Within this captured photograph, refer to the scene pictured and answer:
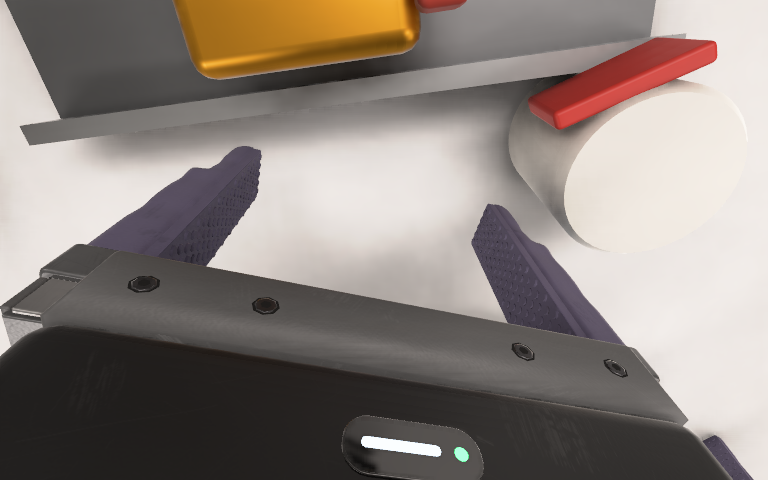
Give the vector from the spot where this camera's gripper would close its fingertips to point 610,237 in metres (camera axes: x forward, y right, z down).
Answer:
(-0.015, 0.108, 0.019)

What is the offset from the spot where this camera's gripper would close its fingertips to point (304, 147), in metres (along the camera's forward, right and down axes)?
(0.054, -0.045, -0.039)

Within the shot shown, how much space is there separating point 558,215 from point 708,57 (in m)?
0.07

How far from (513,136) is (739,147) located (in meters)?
0.10

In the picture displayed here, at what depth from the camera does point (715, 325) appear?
284 millimetres

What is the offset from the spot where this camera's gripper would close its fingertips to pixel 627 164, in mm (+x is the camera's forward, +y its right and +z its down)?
(-32, 104, -11)

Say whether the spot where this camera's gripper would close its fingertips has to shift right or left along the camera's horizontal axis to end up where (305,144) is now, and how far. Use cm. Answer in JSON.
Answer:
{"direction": "left", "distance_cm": 4.5}

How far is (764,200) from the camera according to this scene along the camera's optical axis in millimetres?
241

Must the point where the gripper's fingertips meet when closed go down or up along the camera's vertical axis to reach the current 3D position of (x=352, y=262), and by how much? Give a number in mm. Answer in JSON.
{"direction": "down", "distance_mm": 36}

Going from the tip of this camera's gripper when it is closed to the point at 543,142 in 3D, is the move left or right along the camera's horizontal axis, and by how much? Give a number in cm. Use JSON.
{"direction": "right", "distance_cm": 8.0}

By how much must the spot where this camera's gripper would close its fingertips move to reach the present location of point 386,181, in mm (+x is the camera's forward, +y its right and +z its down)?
(61, 7, -19)

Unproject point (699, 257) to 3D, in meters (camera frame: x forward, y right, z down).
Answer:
(0.260, 0.219, 0.012)

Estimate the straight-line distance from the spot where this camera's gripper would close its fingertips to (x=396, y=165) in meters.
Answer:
0.06

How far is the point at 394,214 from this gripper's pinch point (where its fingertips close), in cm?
7.2

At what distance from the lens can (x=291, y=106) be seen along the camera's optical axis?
182mm

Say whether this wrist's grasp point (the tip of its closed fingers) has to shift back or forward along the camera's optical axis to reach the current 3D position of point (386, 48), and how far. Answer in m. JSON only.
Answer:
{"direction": "back", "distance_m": 0.046}

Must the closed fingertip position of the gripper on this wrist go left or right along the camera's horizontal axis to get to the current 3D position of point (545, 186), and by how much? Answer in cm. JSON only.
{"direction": "right", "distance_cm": 8.0}

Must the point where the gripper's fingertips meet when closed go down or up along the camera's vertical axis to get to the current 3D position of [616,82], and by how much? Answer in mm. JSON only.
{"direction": "up", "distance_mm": 40}

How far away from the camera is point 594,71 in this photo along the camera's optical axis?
0.16m

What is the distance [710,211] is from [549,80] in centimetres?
9.9
